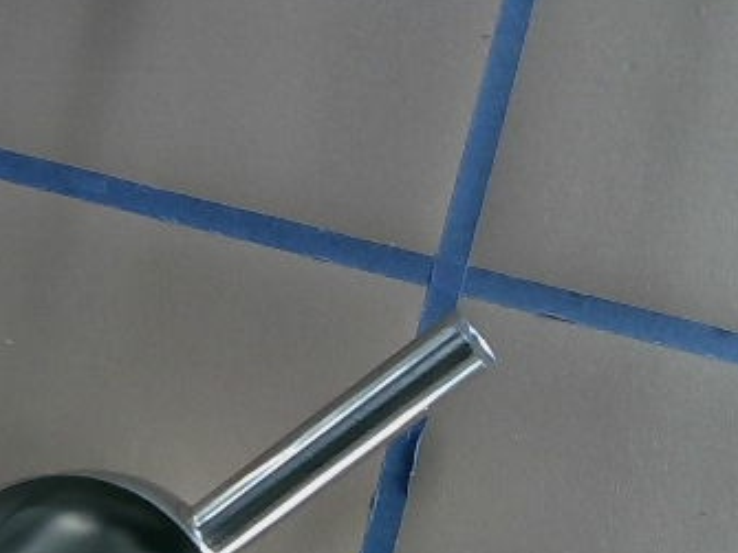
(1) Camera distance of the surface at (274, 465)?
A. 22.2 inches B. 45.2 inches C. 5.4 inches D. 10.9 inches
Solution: D
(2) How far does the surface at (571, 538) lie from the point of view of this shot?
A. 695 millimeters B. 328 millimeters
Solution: B
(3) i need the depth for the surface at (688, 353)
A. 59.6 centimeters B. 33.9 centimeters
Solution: B
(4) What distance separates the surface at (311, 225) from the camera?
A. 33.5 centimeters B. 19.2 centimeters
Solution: A
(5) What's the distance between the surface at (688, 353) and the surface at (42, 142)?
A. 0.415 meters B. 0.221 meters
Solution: B
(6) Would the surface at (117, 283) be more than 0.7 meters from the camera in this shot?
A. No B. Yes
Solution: A
